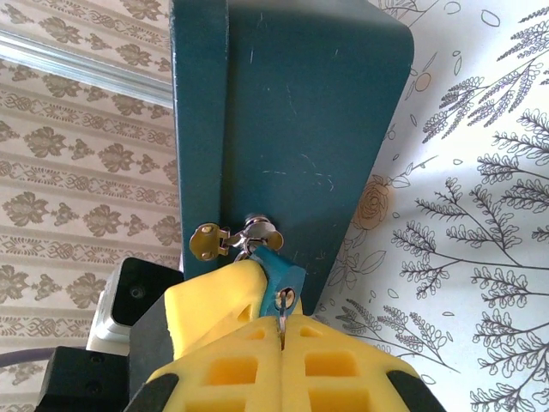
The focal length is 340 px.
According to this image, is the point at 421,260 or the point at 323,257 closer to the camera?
the point at 421,260

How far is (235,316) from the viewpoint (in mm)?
108

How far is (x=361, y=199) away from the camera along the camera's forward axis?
0.187 meters

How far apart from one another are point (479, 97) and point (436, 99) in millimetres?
22

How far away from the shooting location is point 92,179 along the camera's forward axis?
70.1 cm

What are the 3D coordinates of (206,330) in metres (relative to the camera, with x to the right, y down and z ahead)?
(-0.022, 0.039, 0.104)

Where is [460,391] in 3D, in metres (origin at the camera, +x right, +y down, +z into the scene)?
(0.065, 0.066, 0.117)

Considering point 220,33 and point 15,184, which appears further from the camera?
point 15,184

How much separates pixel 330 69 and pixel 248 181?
47 millimetres

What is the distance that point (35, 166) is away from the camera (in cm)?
66.0

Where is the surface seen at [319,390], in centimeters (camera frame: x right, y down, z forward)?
(0.8, 3.3, 5.9)

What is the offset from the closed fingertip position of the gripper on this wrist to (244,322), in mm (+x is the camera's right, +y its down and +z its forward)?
(-12, 2, 16)

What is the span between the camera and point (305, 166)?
125 millimetres

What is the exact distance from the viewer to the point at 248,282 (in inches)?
4.56

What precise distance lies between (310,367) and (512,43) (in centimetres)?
13.5

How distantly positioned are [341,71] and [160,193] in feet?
2.338

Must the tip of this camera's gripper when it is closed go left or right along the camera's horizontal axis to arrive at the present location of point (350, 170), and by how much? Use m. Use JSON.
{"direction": "right", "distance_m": 0.028}

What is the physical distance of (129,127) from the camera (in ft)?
2.489

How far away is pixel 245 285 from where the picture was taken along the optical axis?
0.377 feet

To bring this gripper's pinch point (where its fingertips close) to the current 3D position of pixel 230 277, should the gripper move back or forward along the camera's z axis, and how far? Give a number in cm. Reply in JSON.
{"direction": "forward", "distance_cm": 2.7}

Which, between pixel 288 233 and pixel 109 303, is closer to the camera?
pixel 288 233

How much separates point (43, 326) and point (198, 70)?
709 millimetres

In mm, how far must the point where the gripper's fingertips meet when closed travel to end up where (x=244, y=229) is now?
51

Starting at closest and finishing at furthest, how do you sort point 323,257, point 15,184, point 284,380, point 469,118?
point 284,380 → point 469,118 → point 323,257 → point 15,184

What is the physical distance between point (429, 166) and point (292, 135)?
0.071 m

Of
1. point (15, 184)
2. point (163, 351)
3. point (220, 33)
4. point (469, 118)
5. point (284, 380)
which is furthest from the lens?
point (15, 184)

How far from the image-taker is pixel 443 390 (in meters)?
0.123
